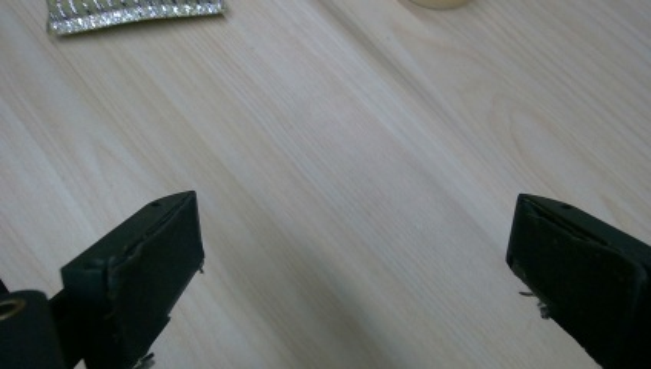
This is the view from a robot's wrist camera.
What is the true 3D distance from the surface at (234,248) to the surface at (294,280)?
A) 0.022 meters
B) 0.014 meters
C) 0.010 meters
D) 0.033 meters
D
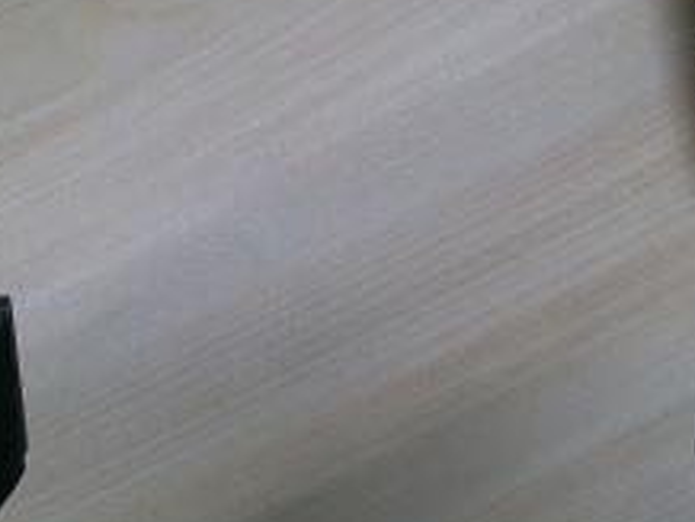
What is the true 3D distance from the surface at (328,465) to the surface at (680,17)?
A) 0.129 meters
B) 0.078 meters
A
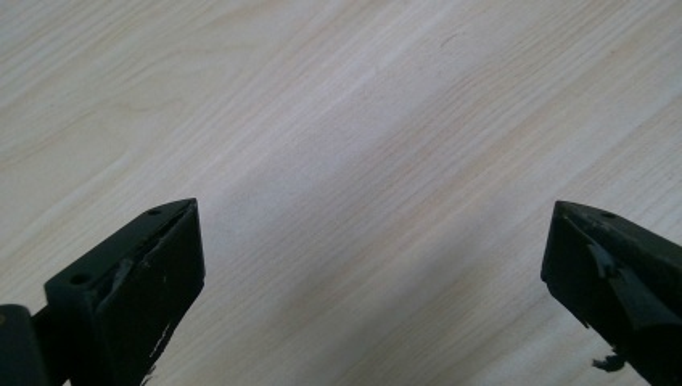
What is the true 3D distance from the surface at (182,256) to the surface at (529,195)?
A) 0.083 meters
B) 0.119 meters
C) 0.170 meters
B
